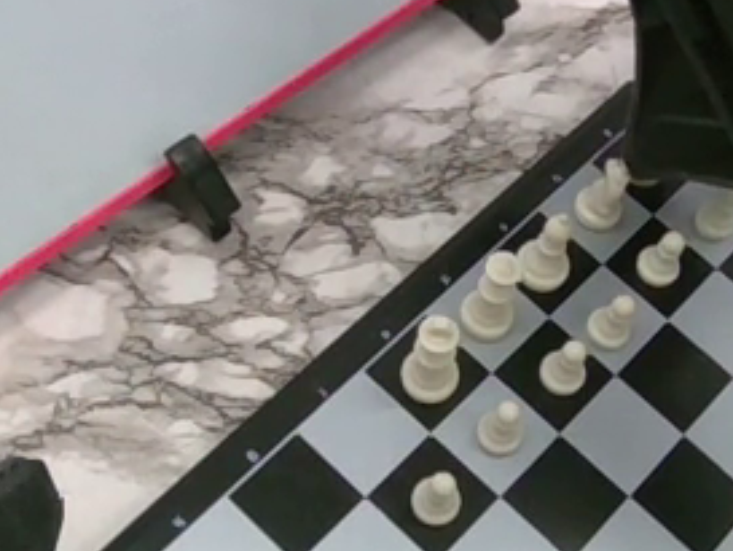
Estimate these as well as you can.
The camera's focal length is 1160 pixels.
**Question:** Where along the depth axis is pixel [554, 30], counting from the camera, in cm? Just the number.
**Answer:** 50.1

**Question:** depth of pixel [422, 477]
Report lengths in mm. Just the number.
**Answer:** 385

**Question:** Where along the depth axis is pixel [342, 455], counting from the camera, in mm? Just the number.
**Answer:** 386

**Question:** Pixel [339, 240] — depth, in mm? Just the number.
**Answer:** 443

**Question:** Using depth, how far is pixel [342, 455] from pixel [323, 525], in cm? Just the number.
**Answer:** 2.5

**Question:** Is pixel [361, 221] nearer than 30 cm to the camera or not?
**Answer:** No.

